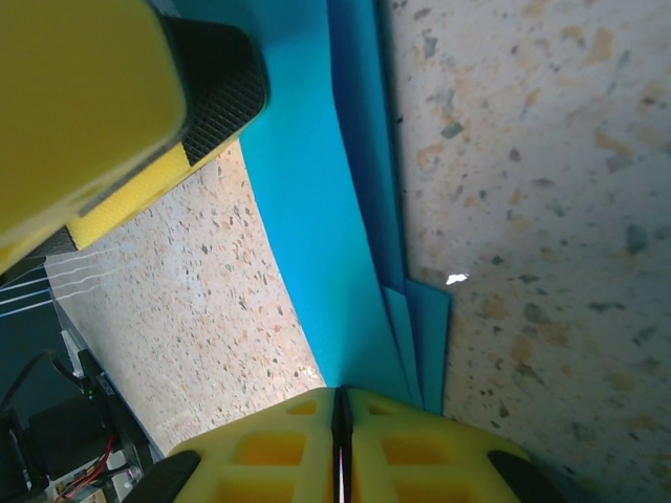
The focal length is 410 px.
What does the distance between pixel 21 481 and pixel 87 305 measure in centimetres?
14.8

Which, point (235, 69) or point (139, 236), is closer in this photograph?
point (235, 69)

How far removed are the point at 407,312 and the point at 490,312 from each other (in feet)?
0.05

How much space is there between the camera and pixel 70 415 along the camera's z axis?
37.4 centimetres

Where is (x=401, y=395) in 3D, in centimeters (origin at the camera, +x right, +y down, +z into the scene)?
(1.2, 2.7, 7.9)

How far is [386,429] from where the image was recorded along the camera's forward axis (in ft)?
0.23

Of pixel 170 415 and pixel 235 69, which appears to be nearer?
pixel 235 69

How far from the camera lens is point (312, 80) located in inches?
2.75

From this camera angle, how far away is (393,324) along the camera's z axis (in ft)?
0.24

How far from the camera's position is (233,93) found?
0.08 meters

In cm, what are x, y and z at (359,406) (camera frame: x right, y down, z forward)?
(0.4, 2.9, 7.8)

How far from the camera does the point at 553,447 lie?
0.06 meters

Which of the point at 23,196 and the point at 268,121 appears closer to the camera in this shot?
the point at 23,196

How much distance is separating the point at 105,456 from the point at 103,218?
37.8 cm

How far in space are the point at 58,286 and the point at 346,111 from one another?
0.57m

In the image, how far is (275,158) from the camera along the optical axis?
8.5cm

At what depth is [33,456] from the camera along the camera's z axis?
0.35 m

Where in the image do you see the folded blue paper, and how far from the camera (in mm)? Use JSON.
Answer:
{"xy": [315, 210], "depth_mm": 81}

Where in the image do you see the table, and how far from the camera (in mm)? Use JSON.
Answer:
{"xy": [544, 157], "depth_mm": 50}
